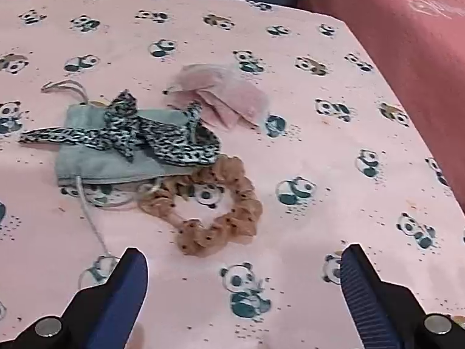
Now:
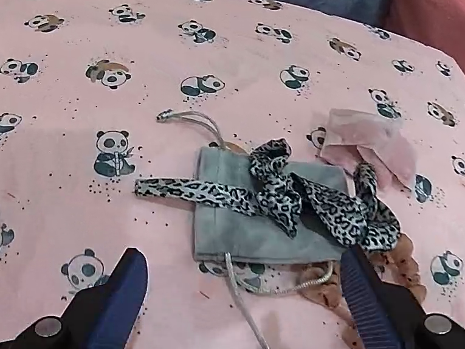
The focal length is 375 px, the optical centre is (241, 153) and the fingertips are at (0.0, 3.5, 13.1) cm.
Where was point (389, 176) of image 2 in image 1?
[234, 115]
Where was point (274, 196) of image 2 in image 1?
[115, 130]
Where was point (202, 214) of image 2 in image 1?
[63, 150]
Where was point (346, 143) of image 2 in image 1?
[186, 89]
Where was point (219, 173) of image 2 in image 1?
[80, 121]
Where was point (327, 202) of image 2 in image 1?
[157, 132]
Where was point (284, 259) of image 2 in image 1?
[120, 178]
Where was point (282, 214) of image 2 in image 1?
[122, 145]
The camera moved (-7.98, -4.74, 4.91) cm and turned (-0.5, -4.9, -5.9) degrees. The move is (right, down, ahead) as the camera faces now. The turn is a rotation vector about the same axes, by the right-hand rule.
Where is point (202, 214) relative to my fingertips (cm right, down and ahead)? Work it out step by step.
Match in image 1: (63, 150)
Lens distortion: too large to triangulate
Estimated depth ≈ 19.6 cm
Right of the camera = (x - centre x) · depth / focal length = (202 - 241) · 19.6 / 375 = -2.0 cm
Down from the camera = (y - centre y) · depth / focal length = (214 - 153) · 19.6 / 375 = 3.2 cm
Offset = (right, down, depth) - fingertips = (-2.0, 3.2, 19.6) - (0.0, 3.5, 13.1) = (-2.0, -0.3, 6.5) cm
Between the fingers? no
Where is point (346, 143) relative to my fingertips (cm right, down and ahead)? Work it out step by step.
Match in image 1: (186, 89)
Lens distortion: small
Corrected for the turn = (186, 89) rotated by (0.5, 4.9, 5.9) degrees = (225, 83)
Disparity in x = 225 - 346 = -121 px
Pixels from centre = 225 - 241 = -16 px
Depth = (focal length · move right - pixels from centre · move ahead) / disparity = (375 · (-7.98) - (-16) · 4.91) / (-121) = (-2992.5 - (-78.56)) / (-121) = -2913.94 / (-121) = 24.1 cm
Right of the camera ≈ 6.9 cm
Down from the camera ≈ -0.6 cm
Offset = (right, down, depth) - fingertips = (6.9, -0.6, 24.1) - (0.0, 3.5, 13.1) = (6.9, -4.1, 11.0) cm
Between the fingers? no
